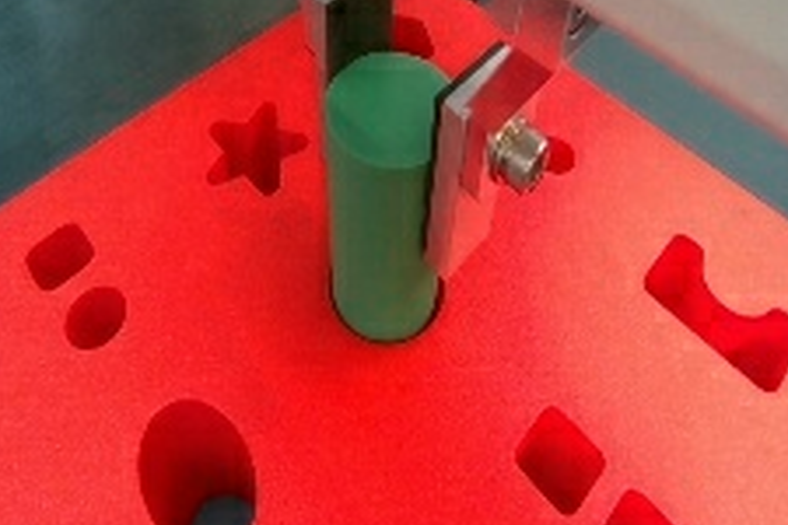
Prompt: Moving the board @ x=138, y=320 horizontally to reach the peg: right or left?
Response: Right.

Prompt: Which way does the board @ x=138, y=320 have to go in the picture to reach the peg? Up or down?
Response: Up.

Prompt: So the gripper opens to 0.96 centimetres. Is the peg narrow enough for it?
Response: No.

